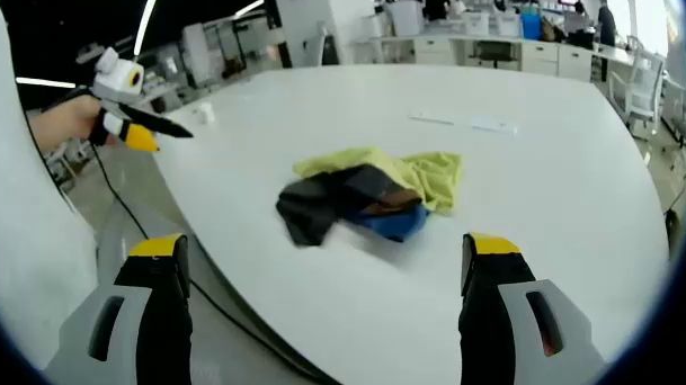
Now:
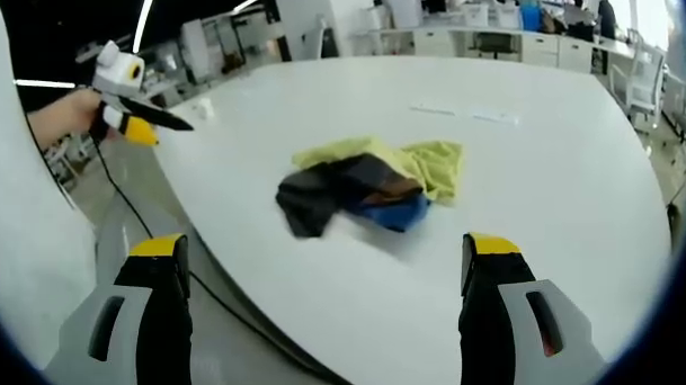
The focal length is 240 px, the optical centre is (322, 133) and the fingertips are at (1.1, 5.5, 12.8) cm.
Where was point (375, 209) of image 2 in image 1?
[374, 219]
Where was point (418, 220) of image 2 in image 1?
[417, 230]
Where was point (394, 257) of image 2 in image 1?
[393, 266]
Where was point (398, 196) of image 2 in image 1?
[397, 207]
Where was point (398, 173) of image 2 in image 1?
[397, 184]
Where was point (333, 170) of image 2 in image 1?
[334, 180]
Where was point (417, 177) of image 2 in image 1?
[416, 187]
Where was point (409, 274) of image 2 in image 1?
[408, 282]
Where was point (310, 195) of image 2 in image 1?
[310, 204]
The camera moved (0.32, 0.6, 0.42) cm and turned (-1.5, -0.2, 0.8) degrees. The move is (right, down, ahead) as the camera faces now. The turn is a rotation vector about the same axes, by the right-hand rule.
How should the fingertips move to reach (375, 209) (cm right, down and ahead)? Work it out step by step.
In image 1: (374, 219)
Lens distortion: small
With the camera's turn undone = (374, 219) rotated by (1.5, 0.2, -0.8) degrees = (376, 211)
Parallax in y = 211 - 209 = 2 px, too small to triangulate
Depth by eye ≈ 29.8 cm
Right of the camera ≈ 6.9 cm
Down from the camera ≈ 10.0 cm
Offset = (right, down, depth) - fingertips = (6.9, 10.0, 29.8) - (1.1, 5.5, 12.8) = (5.8, 4.5, 17.0) cm
Between the fingers? no
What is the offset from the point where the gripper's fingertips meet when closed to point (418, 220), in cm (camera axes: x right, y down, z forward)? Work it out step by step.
In image 1: (417, 230)
Lens distortion: too large to triangulate
Depth by eye ≈ 26.7 cm
Right of the camera ≈ 11.9 cm
Down from the camera ≈ 10.8 cm
Offset = (right, down, depth) - fingertips = (11.9, 10.8, 26.7) - (1.1, 5.5, 12.8) = (10.8, 5.3, 13.9) cm
Between the fingers? no
